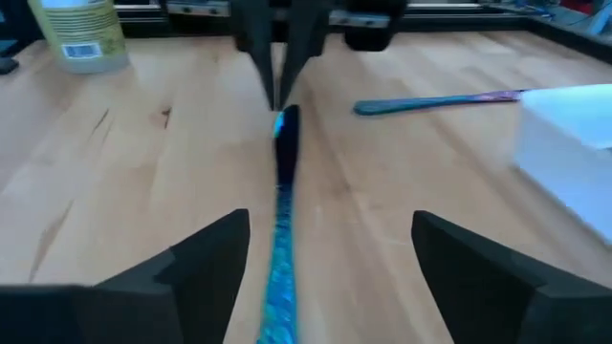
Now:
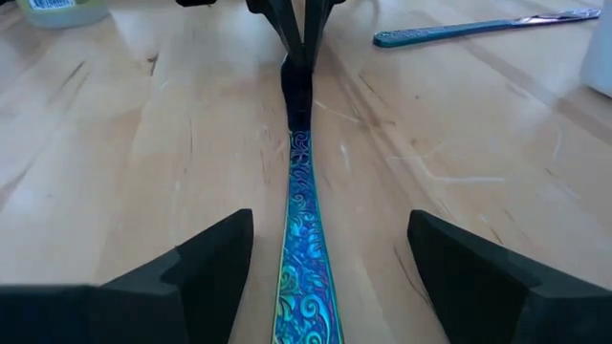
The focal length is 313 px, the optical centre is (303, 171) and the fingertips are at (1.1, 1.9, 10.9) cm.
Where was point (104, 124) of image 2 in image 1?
[127, 172]
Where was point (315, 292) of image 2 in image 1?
[284, 325]
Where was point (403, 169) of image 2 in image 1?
[361, 232]
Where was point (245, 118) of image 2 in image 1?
[242, 177]
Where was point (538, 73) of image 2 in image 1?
[484, 149]
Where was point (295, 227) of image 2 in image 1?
[275, 274]
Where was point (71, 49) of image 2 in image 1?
[97, 95]
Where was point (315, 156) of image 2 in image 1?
[295, 214]
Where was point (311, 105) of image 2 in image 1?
[295, 164]
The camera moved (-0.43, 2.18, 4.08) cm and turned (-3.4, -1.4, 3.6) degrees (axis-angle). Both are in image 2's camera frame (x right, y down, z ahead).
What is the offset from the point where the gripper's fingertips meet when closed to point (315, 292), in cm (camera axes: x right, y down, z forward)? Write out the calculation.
Match in image 1: (284, 325)
Lens distortion: small
With the camera's turn undone = (284, 325) rotated by (3.4, 1.4, -3.6) degrees = (301, 303)
Shift in x = 301 - 315 = -14 px
Pixels from centre = 301 - 303 = -2 px
Depth = (focal length * move right - pixels from centre * move ahead) / shift = (313 * (-0.43) - (-2) * 4.08) / (-14) = (-134.59 - (-8.16)) / (-14) = -126.43 / (-14) = 9.0 cm
Right of the camera = (x - centre x) * depth / focal length = (315 - 303) * 9.0 / 313 = 0.3 cm
Down from the camera = (y - centre y) * depth / focal length = (292 - 171) * 9.0 / 313 = 3.5 cm
Offset = (right, down, depth) - fingertips = (0.3, 3.5, 9.0) - (1.1, 1.9, 10.9) = (-0.8, 1.6, -1.9) cm
Would the fingertips close on that exact spot? yes
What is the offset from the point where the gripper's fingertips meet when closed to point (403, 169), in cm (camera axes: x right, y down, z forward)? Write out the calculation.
Match in image 1: (361, 232)
Lens distortion: small
With the camera's turn undone = (361, 232) rotated by (3.4, 1.4, -3.6) degrees = (371, 209)
Shift in y = 209 - 169 = 40 px
Pixels from centre = 209 - 171 = 38 px
Depth = (focal length * move down - pixels from centre * move ahead) / shift = (313 * 2.18 - 38 * 4.08) / 40 = (682.34 - 155.04) / 40 = 527.3 / 40 = 13.2 cm
Right of the camera = (x - centre x) * depth / focal length = (403 - 303) * 13.2 / 313 = 4.2 cm
Down from the camera = (y - centre y) * depth / focal length = (169 - 171) * 13.2 / 313 = -0.1 cm
Offset = (right, down, depth) - fingertips = (4.2, -0.1, 13.2) - (1.1, 1.9, 10.9) = (3.1, -2.0, 2.3) cm
Would the fingertips close on that exact spot? no
